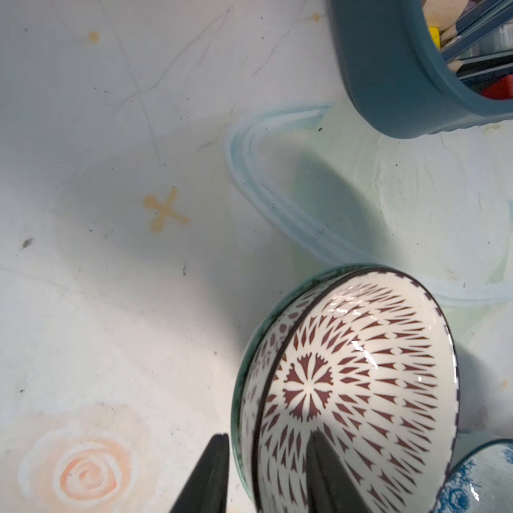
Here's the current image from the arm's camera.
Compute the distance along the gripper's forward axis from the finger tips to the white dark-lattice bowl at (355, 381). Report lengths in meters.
0.061
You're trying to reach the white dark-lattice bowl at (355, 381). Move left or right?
right
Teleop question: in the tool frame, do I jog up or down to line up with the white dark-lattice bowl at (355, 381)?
down
